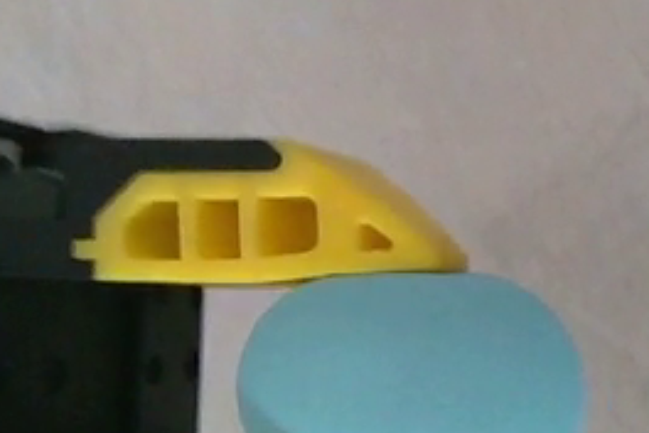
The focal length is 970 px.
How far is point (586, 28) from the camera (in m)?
0.390
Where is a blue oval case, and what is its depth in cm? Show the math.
Location: (406, 394)
Edges: (237, 394), (586, 394)
Apparent size = 586 - 237 = 349 px
True size ≈ 5.8 cm
Depth = focal length × true size / apparent size = 970 × 5.8 / 349 = 16.1 cm
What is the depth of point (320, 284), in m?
0.164
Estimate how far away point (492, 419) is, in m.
0.156
